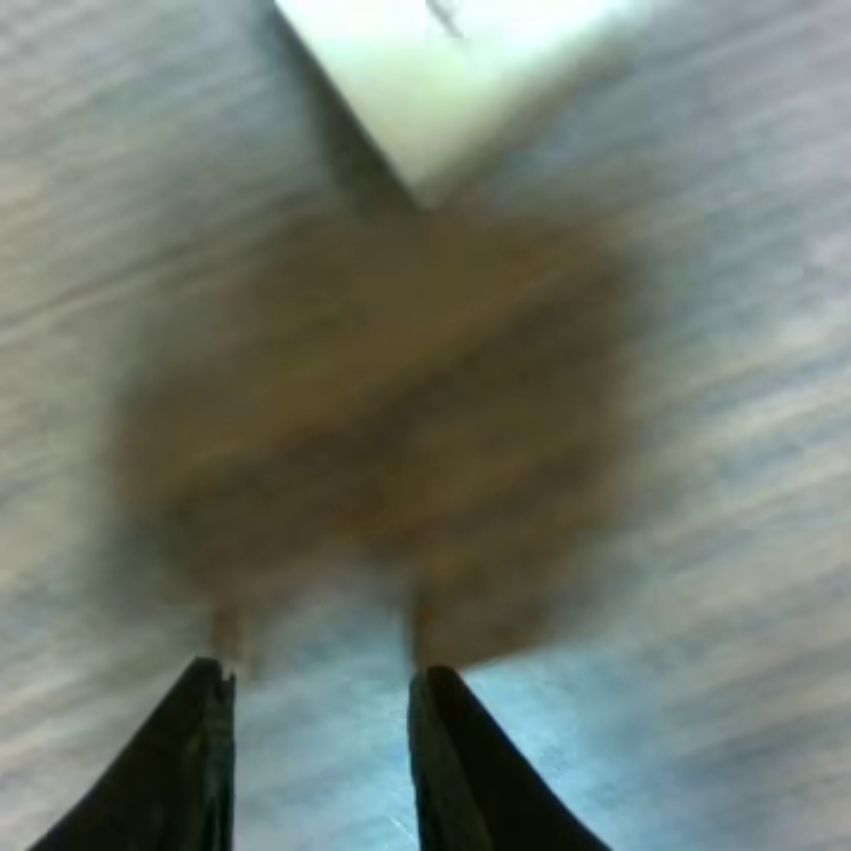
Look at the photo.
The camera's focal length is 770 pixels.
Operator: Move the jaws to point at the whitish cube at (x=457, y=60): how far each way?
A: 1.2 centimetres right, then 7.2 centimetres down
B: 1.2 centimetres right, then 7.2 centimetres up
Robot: B: 1.2 centimetres right, then 7.2 centimetres up
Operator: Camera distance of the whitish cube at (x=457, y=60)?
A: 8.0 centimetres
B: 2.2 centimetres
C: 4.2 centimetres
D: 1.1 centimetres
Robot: A: 8.0 centimetres
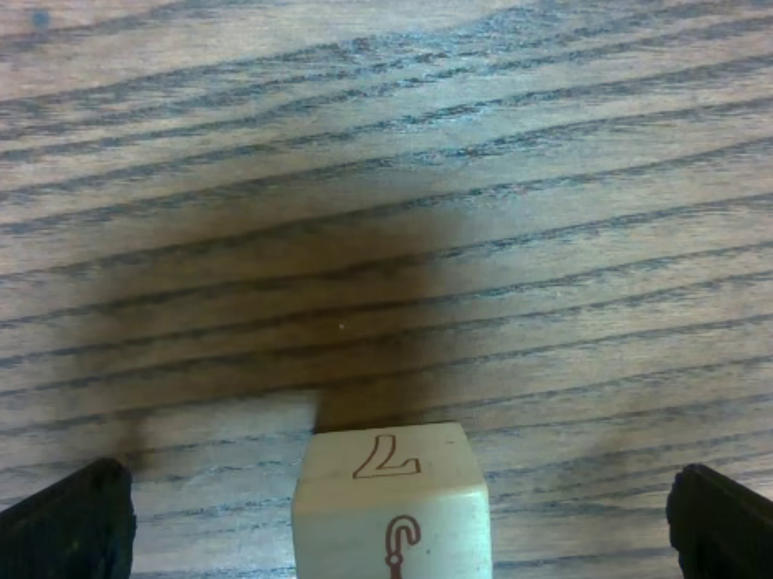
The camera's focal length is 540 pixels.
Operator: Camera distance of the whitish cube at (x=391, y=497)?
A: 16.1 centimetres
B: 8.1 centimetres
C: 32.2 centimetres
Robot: B: 8.1 centimetres
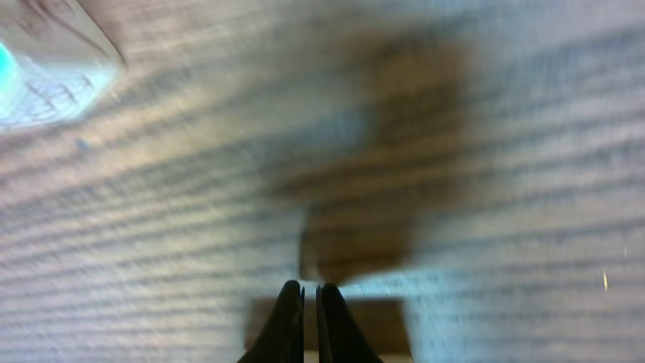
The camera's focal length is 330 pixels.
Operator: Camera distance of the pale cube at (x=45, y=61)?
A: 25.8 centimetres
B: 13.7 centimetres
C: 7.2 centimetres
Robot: C: 7.2 centimetres
